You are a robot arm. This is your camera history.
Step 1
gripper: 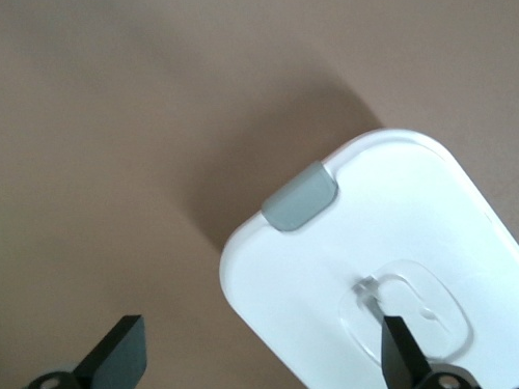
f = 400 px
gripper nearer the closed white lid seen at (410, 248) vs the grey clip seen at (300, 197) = grey clip
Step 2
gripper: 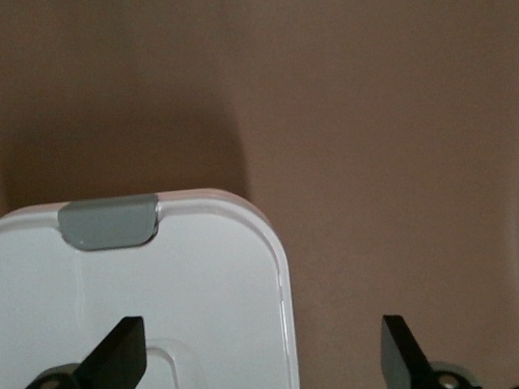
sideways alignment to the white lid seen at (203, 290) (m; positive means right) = -0.05
